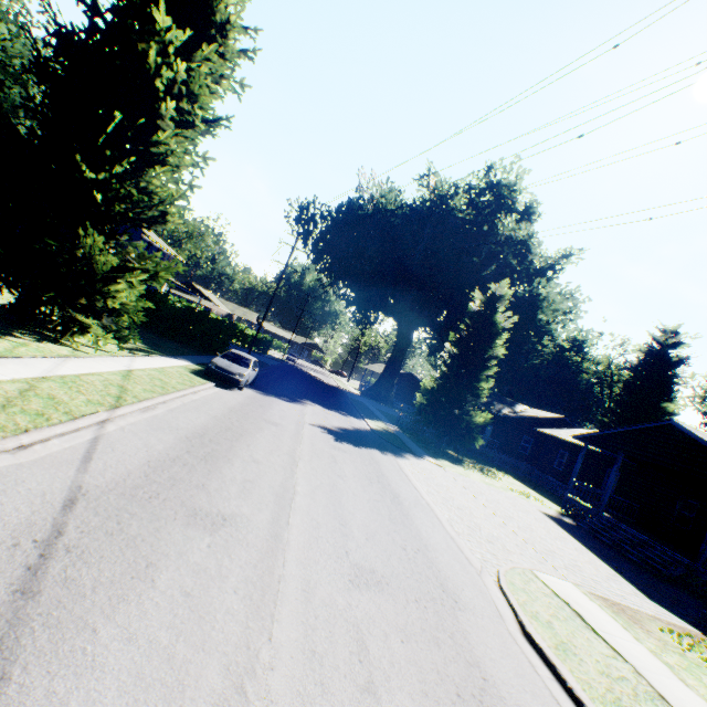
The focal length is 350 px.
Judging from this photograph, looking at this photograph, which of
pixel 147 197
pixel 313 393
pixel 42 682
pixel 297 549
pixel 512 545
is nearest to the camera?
pixel 42 682

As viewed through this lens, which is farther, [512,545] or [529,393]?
[529,393]

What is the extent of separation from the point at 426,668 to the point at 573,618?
483 centimetres

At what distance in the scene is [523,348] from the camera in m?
57.6

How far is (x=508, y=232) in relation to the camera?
53000 mm

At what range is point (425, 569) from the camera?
6.87 m

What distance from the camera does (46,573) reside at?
138 inches

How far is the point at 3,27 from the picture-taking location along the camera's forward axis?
17.8 metres

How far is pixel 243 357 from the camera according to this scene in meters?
18.5

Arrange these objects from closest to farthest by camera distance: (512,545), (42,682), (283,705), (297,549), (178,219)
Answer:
(42,682), (283,705), (297,549), (512,545), (178,219)

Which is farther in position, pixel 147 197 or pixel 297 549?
pixel 147 197

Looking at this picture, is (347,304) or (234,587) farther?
(347,304)

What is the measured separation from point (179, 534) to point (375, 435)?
16170mm

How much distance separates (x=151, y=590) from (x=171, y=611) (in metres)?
0.35

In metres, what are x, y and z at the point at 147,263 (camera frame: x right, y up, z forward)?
(-8.93, 3.90, 15.33)

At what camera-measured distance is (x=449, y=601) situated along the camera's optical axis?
6.10 metres

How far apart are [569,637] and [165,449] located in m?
8.51

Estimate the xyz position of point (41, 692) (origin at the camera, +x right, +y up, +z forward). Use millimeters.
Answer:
(-2276, -2469, 2578)

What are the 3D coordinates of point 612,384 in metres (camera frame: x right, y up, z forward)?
(39.43, -4.79, 53.81)

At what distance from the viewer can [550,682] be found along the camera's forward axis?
5.10 metres

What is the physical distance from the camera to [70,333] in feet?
42.7

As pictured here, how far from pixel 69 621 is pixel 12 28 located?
92.1 feet

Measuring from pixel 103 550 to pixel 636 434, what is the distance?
2338 centimetres
